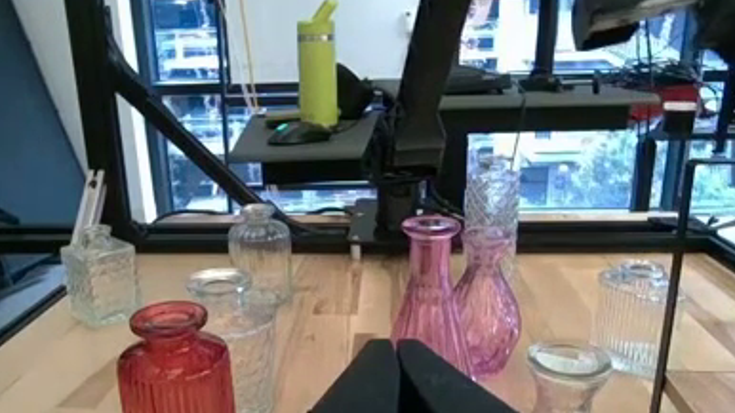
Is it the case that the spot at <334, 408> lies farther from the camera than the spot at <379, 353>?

No

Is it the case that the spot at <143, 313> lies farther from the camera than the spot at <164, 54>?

No

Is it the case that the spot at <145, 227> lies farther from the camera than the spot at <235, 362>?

Yes

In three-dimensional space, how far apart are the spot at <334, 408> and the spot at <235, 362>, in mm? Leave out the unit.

344

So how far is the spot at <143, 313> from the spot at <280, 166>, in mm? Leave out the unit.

793

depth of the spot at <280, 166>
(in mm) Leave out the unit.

1060

